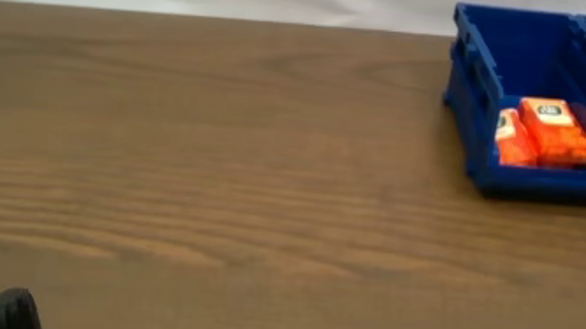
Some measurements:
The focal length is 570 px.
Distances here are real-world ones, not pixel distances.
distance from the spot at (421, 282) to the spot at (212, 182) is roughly 15 centimeters
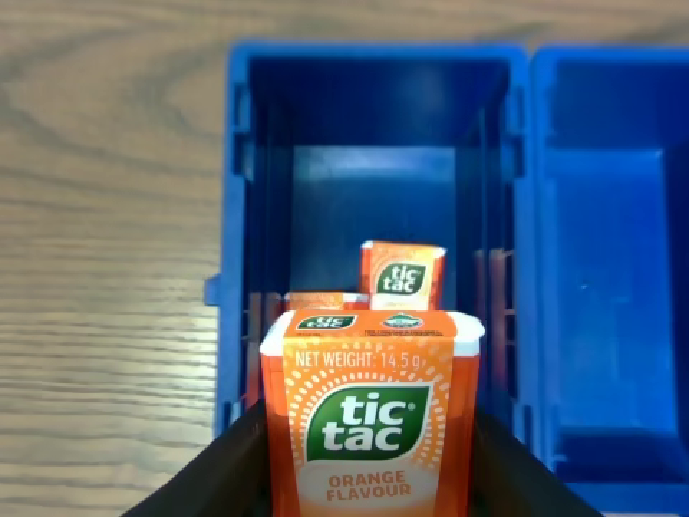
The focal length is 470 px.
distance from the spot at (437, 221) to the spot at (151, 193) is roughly 14 centimeters
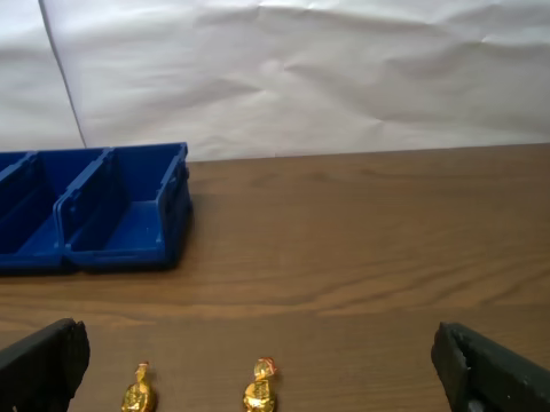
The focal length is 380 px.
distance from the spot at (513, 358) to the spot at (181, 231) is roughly 38 centimeters
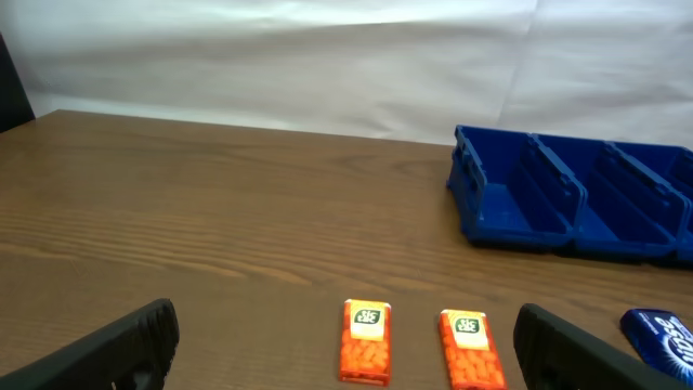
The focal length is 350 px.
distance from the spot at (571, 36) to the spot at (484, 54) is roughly 12 centimeters
